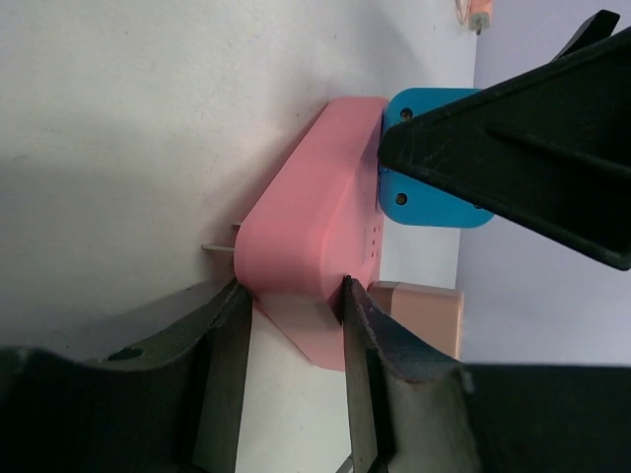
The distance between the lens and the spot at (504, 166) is 0.12m.
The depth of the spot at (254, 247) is 0.12m.
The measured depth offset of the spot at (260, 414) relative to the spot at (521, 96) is 0.07m.
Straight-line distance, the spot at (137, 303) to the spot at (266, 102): 0.10m.
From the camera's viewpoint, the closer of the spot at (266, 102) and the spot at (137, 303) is the spot at (137, 303).
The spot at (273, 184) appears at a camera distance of 0.14m.
